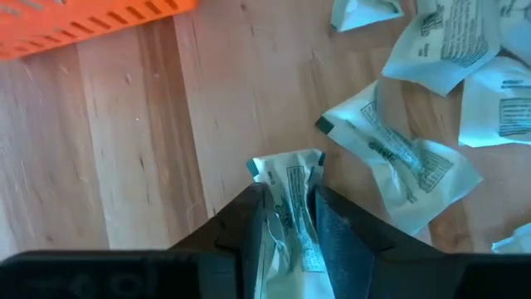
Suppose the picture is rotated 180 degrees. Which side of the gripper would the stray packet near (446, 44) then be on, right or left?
left

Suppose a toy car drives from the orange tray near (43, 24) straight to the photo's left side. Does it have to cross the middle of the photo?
no

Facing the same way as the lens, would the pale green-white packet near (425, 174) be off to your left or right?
right

